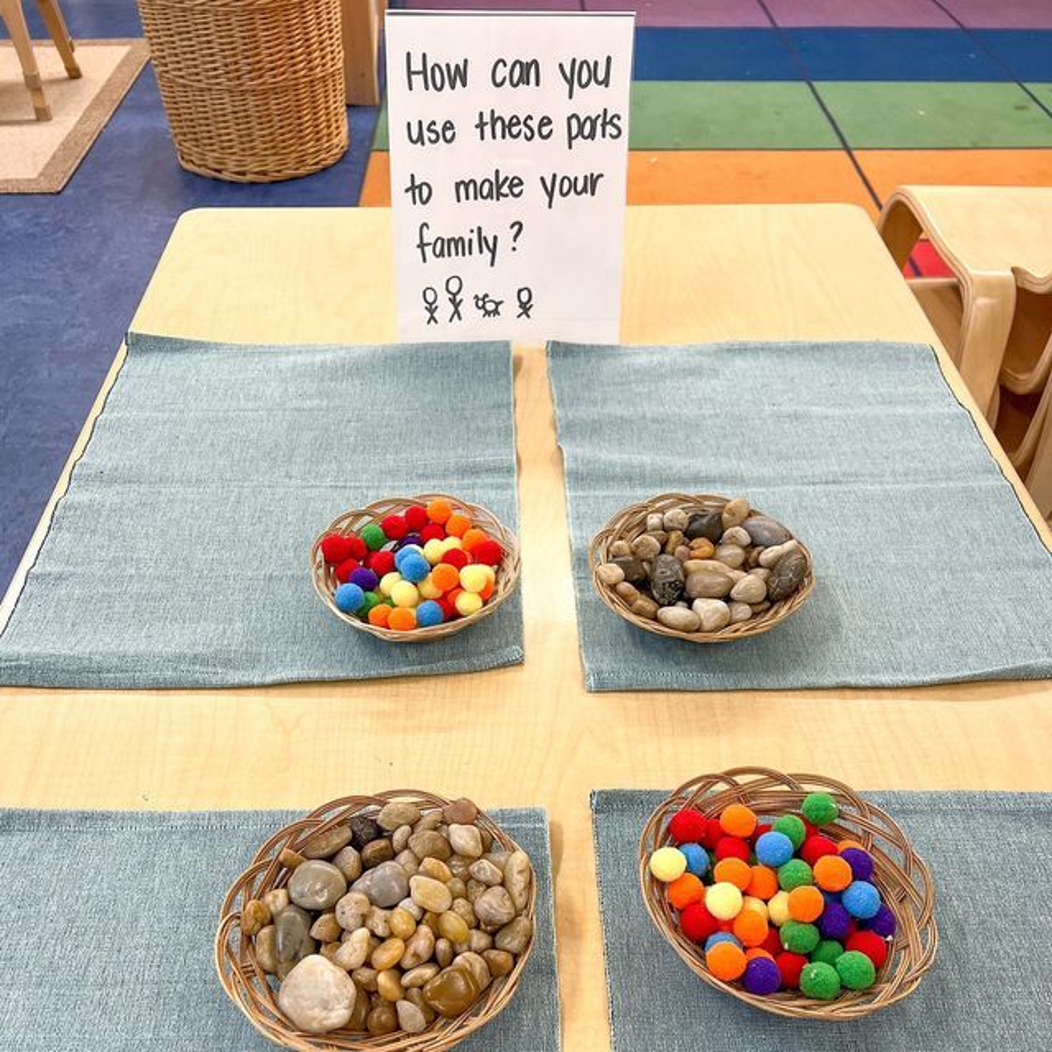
Side to side, the width of the woven wicker basket at [850, 824] is about 16.8 cm.
Judging from the image, the white sign card is about 25.0 cm long.
The woven wicker basket at [850, 824] has a depth from the camera of 91.9 cm.
The scene depth at the white sign card is 124.7 cm.
The smooth river rock at [318, 996] has a width of 3.8 cm.
The basket of river rocks at [380, 924] has a width of 16.7 cm.
